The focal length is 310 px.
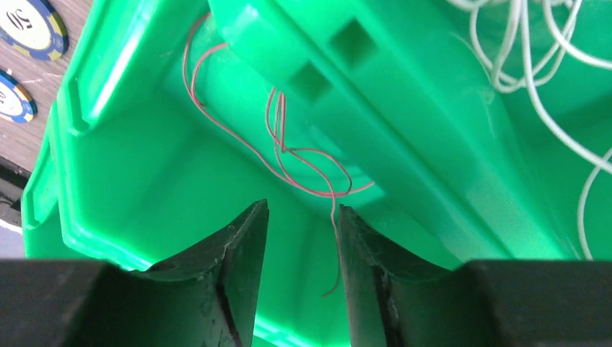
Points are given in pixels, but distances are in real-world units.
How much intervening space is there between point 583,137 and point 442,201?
0.108 meters

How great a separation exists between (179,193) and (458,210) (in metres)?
0.119

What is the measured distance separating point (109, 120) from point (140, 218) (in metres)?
0.045

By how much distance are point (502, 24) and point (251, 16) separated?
9.6 centimetres

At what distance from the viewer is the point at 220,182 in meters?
0.163

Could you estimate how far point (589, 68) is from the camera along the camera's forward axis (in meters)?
0.118

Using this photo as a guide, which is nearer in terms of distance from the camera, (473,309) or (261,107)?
(473,309)

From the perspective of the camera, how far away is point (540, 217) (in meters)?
0.072

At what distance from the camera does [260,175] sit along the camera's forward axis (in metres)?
0.184

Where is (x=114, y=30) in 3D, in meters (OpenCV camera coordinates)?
(-0.059, -0.044, 0.095)

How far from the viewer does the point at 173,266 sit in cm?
7.3

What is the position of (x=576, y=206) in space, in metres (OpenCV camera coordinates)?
(0.100, 0.012, 0.115)

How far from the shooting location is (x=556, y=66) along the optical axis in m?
0.110

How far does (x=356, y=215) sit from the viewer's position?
12.6cm

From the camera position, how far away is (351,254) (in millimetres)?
103

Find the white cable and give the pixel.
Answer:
[527, 52]

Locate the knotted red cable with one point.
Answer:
(304, 155)

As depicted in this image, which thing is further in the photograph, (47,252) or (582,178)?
(47,252)

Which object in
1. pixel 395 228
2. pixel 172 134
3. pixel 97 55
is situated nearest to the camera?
pixel 97 55
